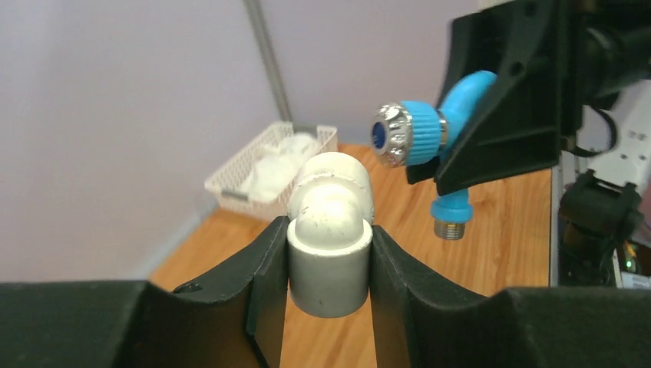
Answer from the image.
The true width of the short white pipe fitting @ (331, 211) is 3.1 centimeters.
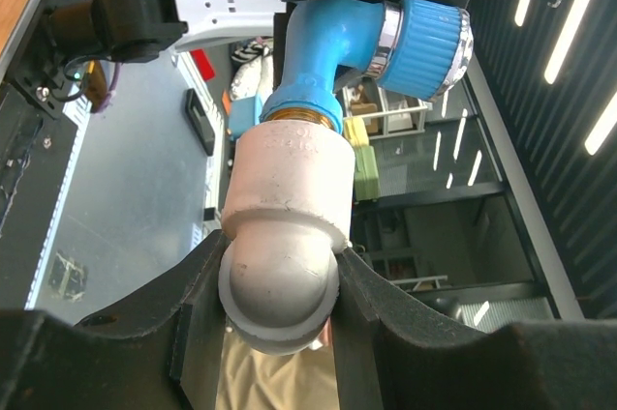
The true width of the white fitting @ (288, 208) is 3.3 centimeters.
